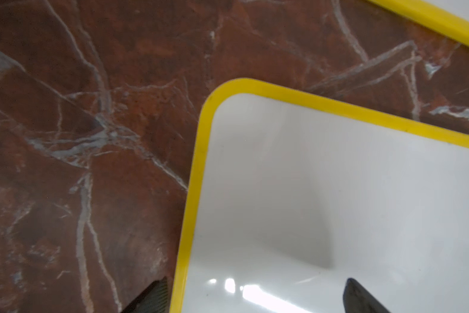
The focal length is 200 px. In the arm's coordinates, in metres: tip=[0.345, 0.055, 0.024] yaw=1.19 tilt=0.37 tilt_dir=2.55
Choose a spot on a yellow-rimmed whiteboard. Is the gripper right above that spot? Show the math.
Yellow-rimmed whiteboard: at (333, 190)
Where the gripper would land: (249, 276)
Error right in the picture ~ 0.043 m
Error up in the picture ~ 0.043 m
Picture right, in the arm's axes = (cos(yaw), sin(yaw)) = (cos(1.19), sin(1.19)) = (0.372, 0.928)
Picture up, in the arm's axes = (-sin(yaw), cos(yaw)) = (-0.928, 0.372)
Move = error right * picture right + error up * picture up = 0.043 * (0.372, 0.928) + 0.043 * (-0.928, 0.372) = (-0.024, 0.056) m
Target = tip + move = (0.345, 0.055) + (-0.024, 0.056) = (0.321, 0.111) m
Length of the move = sqrt((-0.024)**2 + 0.056**2) = 0.061 m
Lined up (within 0.02 m)? 0.061 >= 0.02, so no
